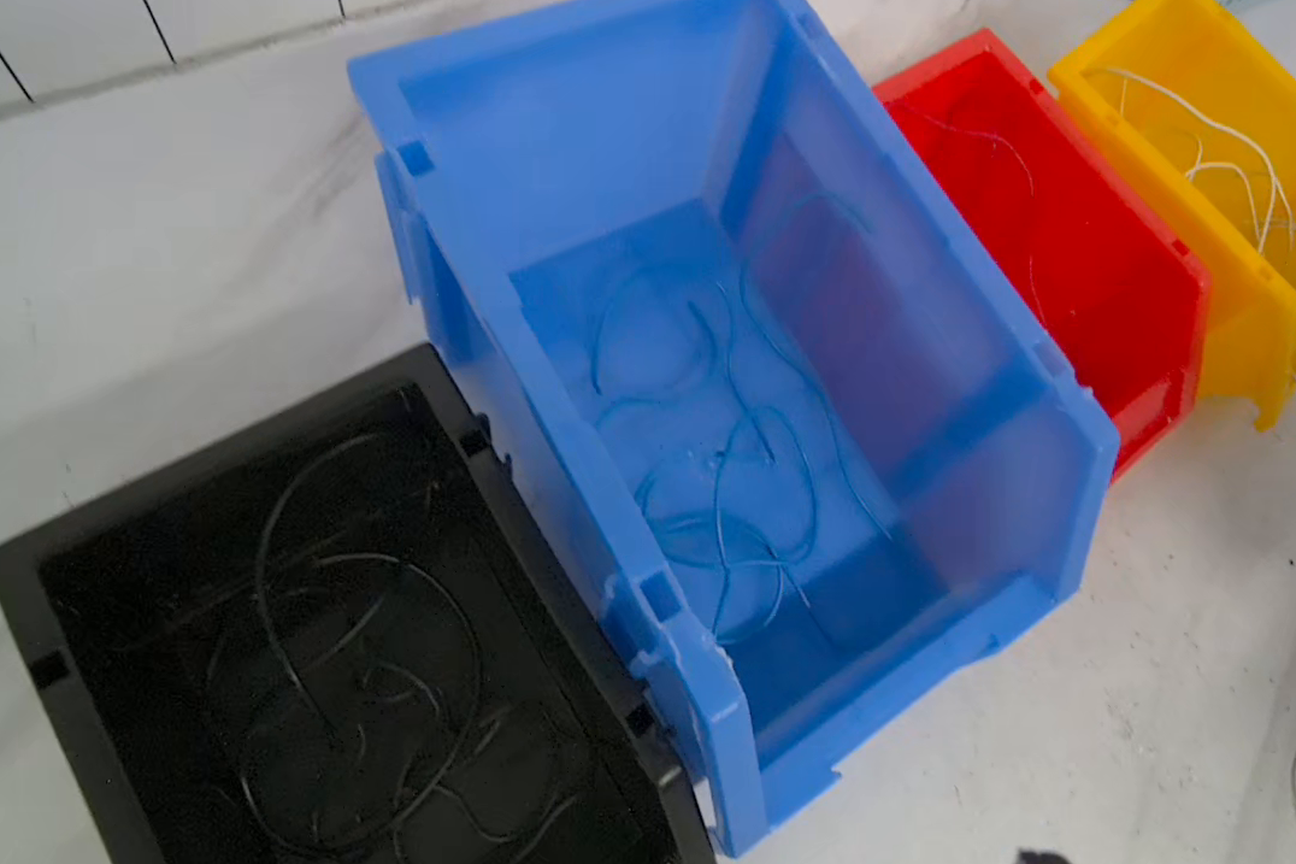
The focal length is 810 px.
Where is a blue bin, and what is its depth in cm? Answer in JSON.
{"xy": [806, 436], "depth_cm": 34.2}
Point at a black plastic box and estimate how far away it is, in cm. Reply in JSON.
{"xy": [420, 777], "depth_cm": 26.8}
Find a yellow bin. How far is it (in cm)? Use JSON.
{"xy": [1199, 45], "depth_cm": 39.5}
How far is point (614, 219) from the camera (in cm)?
35.0
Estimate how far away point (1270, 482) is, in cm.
40.0
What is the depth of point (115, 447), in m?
0.28
